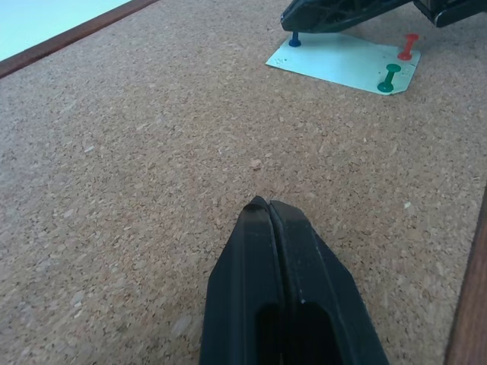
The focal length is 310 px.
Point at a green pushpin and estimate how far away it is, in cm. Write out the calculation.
Pixel: (390, 77)
Endpoints: (383, 91), (394, 64)
Size in the image = sqrt((394 - 383)**2 + (91 - 64)**2) = 29 px
Actual size ~ 1.4 cm
Depth = focal length * actual size / size in the image = 310 * 1.4 / 29 = 15.0 cm
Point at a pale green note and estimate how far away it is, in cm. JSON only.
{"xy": [342, 61], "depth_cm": 17.5}
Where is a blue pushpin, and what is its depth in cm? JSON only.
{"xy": [294, 40], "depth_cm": 18.7}
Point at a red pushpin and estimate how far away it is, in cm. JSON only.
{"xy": [408, 46], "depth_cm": 17.1}
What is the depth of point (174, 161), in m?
0.13
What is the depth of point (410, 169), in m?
0.12
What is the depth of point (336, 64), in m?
0.17
